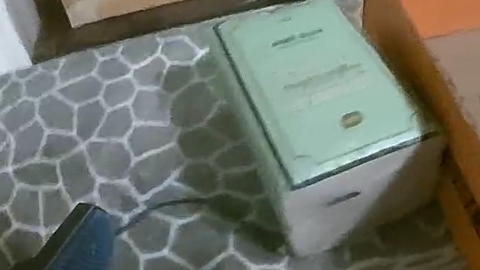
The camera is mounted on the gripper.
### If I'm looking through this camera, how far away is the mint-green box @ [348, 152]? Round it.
21 centimeters.

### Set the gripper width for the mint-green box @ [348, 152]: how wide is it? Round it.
8 centimeters.

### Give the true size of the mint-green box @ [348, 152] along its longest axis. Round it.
14 centimeters.

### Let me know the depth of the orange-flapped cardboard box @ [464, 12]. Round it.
38 centimeters.

